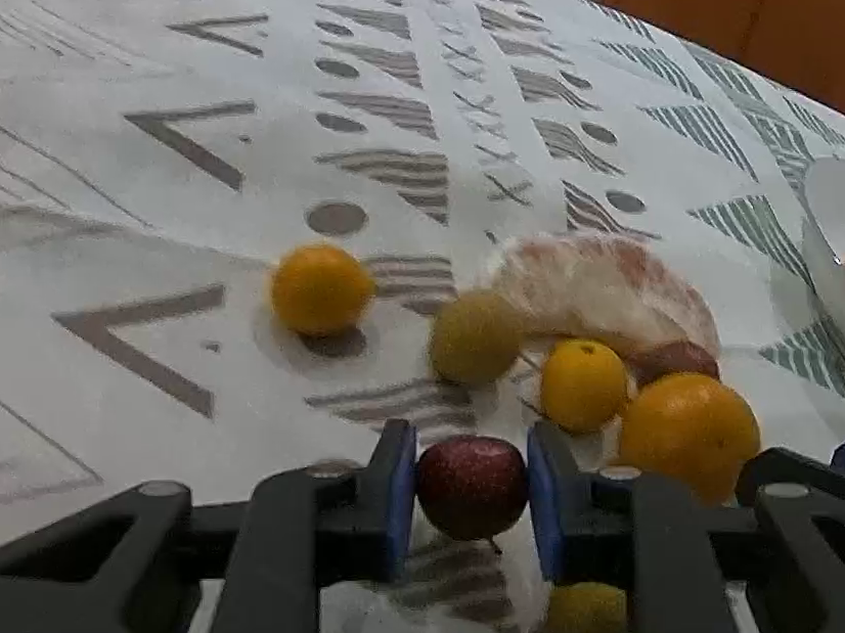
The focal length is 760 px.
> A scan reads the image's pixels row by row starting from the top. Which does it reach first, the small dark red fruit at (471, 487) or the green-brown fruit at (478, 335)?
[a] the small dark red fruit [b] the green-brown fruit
b
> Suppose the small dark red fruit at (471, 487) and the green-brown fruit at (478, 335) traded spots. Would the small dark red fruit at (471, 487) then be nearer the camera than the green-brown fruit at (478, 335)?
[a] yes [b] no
b
